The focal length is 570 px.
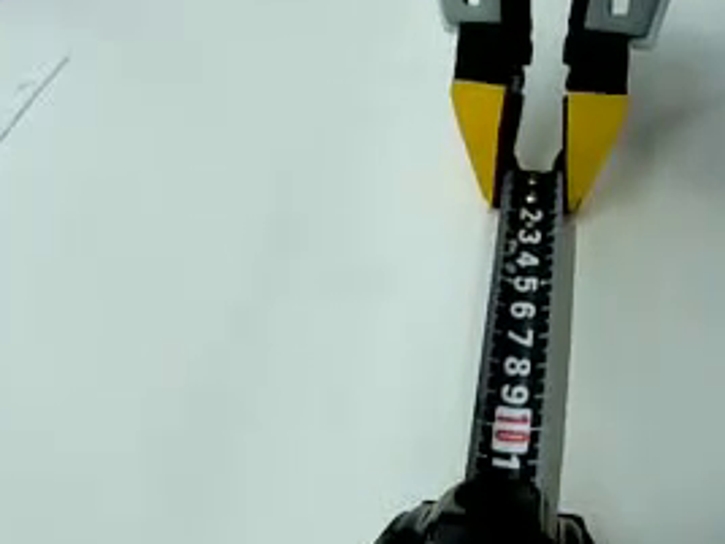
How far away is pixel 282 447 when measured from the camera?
0.189 m

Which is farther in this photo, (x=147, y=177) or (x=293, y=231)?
(x=147, y=177)

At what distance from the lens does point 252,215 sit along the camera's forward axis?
26.0cm

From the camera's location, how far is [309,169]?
270 millimetres

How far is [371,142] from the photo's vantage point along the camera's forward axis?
0.271 m

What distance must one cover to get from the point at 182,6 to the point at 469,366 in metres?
0.436

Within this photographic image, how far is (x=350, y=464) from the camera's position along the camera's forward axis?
0.179 m

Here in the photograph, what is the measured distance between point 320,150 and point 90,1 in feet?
1.705

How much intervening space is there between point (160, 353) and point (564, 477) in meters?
0.162

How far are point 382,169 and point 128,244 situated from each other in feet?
0.428

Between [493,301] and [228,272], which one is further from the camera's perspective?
[228,272]

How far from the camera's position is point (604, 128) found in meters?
0.190

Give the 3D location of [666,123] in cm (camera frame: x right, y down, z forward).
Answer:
(13.9, -7.5, 23.9)

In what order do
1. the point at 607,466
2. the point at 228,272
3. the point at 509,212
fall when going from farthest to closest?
the point at 228,272
the point at 509,212
the point at 607,466

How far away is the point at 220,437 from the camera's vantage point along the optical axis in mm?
196

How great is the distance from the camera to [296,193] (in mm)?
262

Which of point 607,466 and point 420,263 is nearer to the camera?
point 607,466

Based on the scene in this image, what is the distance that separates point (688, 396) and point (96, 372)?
0.766 ft

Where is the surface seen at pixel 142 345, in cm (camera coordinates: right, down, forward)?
(-9.5, 2.8, 23.1)

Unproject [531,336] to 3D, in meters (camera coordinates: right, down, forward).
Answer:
(0.056, 0.021, 0.183)

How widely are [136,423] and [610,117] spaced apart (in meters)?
0.210

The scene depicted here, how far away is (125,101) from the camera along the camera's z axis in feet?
1.223

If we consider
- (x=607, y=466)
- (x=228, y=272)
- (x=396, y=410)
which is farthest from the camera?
(x=228, y=272)
